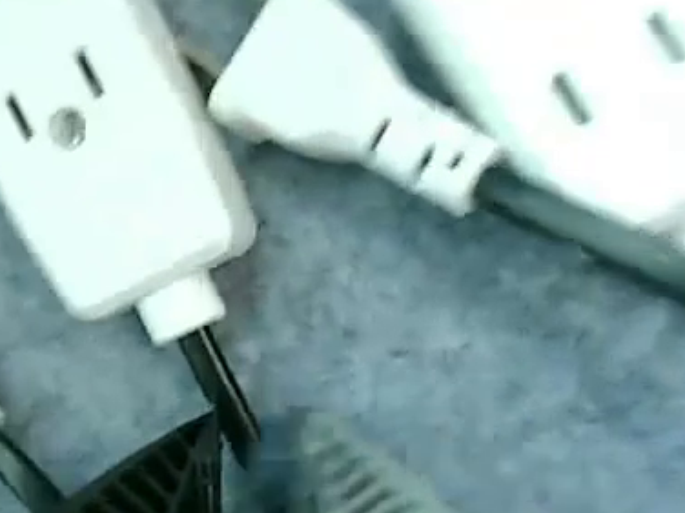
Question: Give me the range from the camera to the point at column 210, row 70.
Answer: 5 in.

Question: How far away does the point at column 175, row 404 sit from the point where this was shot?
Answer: 5 in.

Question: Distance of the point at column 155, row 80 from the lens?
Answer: 4 in.

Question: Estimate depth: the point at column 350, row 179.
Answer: 5 in.

